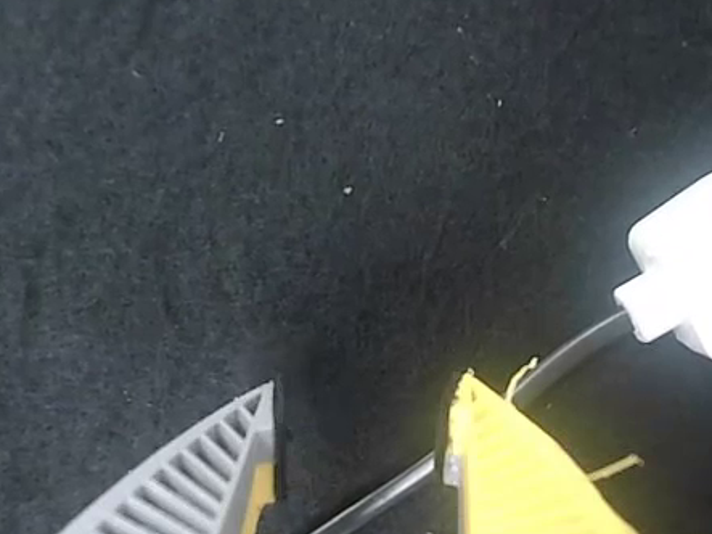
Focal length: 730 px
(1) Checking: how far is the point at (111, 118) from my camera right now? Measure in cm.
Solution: 13.7 cm
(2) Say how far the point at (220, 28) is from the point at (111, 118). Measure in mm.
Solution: 26 mm
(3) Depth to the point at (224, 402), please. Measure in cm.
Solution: 14.0 cm
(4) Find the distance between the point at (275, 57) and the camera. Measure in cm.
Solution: 13.8 cm
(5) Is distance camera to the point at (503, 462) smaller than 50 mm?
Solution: No
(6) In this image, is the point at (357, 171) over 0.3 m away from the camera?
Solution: No
